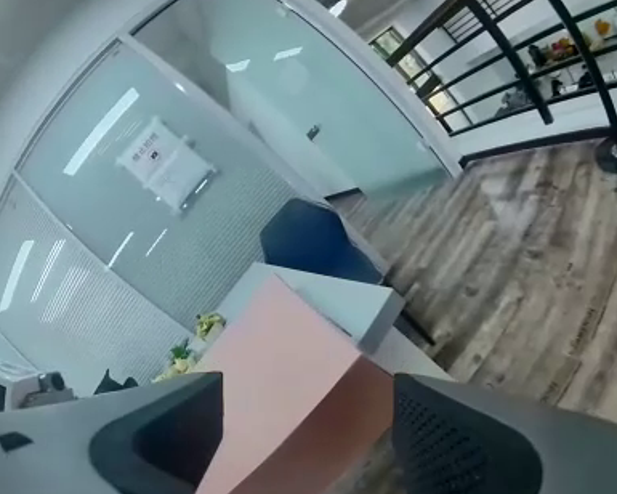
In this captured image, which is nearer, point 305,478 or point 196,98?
point 305,478

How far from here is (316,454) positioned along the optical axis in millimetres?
118

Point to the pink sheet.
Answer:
[289, 395]

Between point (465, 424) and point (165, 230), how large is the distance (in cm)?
148.9

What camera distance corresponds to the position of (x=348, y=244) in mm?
1189

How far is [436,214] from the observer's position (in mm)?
1572

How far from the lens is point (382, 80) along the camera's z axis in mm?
1472

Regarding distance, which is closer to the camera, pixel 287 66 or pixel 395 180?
pixel 287 66

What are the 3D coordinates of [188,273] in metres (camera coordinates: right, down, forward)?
(-0.700, 0.151, 1.313)

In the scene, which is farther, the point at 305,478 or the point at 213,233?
the point at 213,233

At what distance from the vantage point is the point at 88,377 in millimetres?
1171

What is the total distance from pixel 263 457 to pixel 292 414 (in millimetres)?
31

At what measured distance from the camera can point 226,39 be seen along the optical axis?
1.706 m

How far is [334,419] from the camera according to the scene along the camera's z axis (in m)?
0.120

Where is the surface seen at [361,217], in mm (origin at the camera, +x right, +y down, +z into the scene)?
(582, -328, 2631)

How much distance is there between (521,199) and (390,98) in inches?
42.83

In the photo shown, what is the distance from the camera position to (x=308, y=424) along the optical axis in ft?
0.381

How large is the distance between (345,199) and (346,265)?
257.8 centimetres
